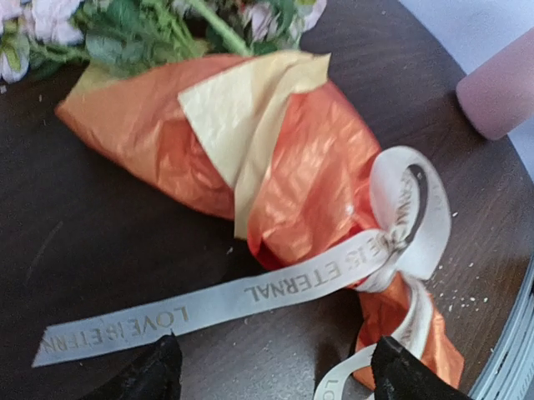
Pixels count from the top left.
Depth aside, aligning with the orange paper at x=312, y=204 needs a move of 19 millimeters right and 25 millimeters up.
Projected onto the approach axis, the distance from the fingertips to the orange paper at x=312, y=204 comes to 78 millimeters.
